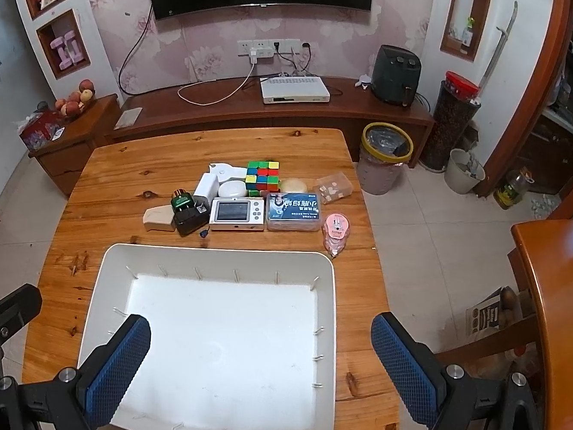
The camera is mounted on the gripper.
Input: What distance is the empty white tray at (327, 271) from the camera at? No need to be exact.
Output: It's roughly 32 cm from the lens.
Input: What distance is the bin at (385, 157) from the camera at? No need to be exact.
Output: It's roughly 103 cm from the lens.
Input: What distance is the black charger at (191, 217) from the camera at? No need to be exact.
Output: It's roughly 42 cm from the lens.
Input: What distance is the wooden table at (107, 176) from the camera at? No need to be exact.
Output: It's roughly 53 cm from the lens.
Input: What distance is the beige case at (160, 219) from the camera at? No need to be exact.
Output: It's roughly 43 cm from the lens.
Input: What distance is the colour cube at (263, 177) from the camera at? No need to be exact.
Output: It's roughly 43 cm from the lens.
